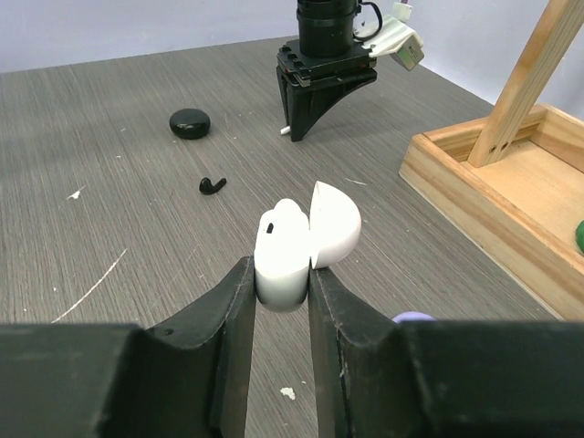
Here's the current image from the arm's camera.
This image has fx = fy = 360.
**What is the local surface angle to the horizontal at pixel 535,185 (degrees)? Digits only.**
1

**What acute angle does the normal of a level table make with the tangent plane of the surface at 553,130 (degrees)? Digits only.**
4

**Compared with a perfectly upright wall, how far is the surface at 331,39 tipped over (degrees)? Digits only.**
4

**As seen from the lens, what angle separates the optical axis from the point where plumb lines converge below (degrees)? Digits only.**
45

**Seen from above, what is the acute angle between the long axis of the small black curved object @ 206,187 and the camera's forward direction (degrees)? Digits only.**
47

